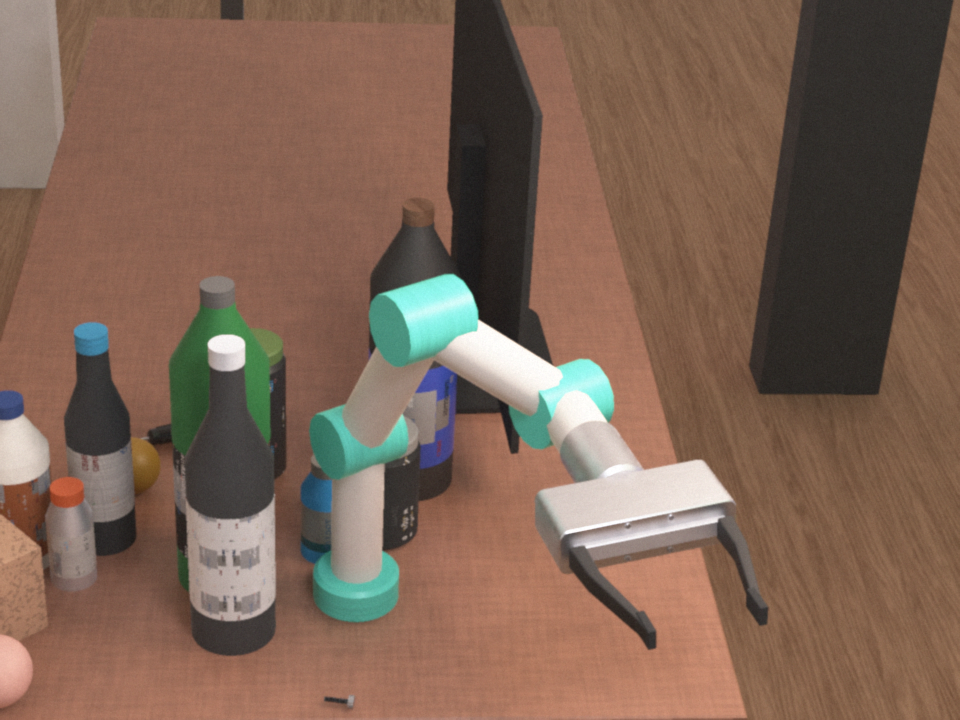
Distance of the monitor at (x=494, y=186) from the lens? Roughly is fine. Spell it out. Six feet
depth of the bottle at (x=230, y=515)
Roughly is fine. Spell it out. Five feet
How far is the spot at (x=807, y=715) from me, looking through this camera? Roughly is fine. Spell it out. Eight feet
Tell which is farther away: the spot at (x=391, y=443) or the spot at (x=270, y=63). The spot at (x=270, y=63)
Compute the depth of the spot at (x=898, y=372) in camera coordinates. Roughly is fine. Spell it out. Eleven feet
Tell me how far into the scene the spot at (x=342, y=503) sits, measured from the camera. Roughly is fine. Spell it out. Five feet
